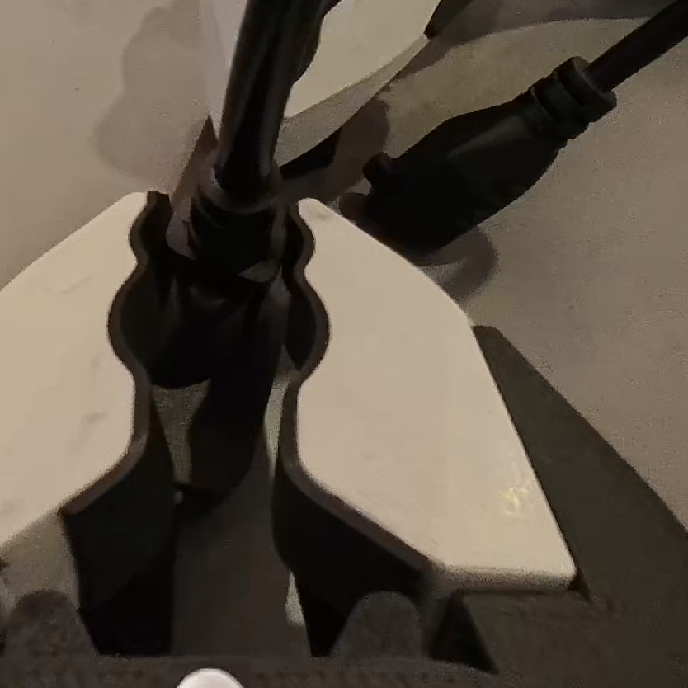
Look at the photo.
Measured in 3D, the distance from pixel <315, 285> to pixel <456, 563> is 4.6 cm.
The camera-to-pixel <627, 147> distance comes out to 26.2 cm.
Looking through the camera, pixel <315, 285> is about 10.2 cm away.
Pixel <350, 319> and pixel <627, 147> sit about 20.7 cm from each other.
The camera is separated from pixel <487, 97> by 25.1 cm.
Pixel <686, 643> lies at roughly 6.8 cm from the camera.
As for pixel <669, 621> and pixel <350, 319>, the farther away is pixel <350, 319>.
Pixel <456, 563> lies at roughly 7.0 cm from the camera.
